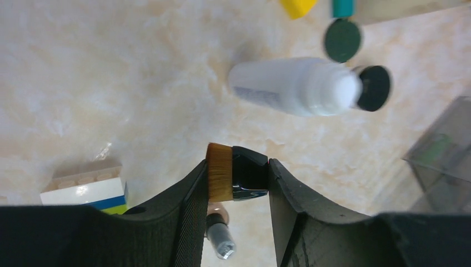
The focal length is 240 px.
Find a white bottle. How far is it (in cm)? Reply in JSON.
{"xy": [306, 86], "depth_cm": 14.9}
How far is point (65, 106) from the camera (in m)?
0.221
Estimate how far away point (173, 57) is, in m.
0.245
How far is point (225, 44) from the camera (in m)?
0.262
